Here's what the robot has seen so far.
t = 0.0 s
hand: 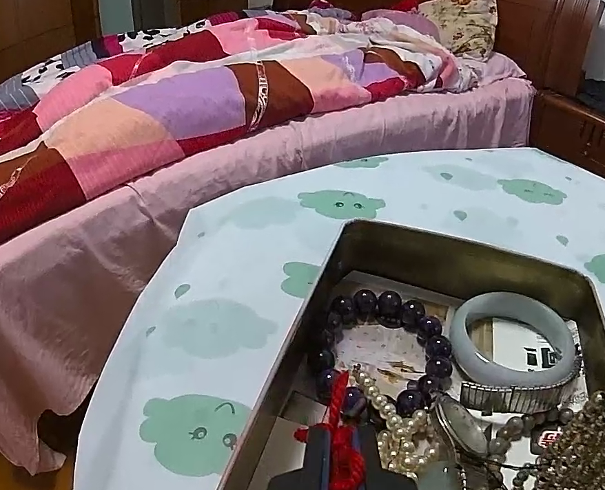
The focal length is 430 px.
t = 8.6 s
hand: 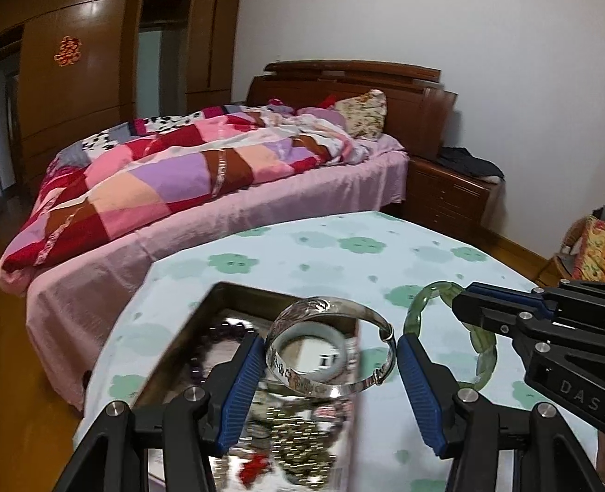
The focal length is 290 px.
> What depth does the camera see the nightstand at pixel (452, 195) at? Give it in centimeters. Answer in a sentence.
From the viewpoint of this photo, the nightstand at pixel (452, 195) is 143.3 centimeters away.
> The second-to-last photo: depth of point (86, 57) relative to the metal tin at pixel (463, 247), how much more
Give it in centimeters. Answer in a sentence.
Point (86, 57) is more remote from the camera than the metal tin at pixel (463, 247) by 132.7 centimeters.
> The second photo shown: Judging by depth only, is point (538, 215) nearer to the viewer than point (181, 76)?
yes
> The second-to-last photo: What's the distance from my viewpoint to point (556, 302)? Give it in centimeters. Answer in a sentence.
The distance between the lens and point (556, 302) is 21.7 centimeters.
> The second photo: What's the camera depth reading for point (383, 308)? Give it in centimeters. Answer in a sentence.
Point (383, 308) appears at a camera distance of 31.8 centimeters.
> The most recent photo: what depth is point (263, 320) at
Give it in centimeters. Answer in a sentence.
The camera is separated from point (263, 320) by 29.0 centimeters.
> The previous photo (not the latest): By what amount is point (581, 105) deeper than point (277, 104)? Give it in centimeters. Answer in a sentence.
The difference in camera distance, point (581, 105) minus point (277, 104), is 40.7 centimeters.
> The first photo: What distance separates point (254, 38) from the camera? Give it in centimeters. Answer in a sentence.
Along the camera's viewing axis, point (254, 38) is 116.5 centimeters out.
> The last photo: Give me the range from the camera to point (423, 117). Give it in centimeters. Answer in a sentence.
The distance between the lens and point (423, 117) is 152.4 centimeters.
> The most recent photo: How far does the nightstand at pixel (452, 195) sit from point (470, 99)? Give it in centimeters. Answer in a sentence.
Point (470, 99) and the nightstand at pixel (452, 195) are 70.9 centimeters apart.
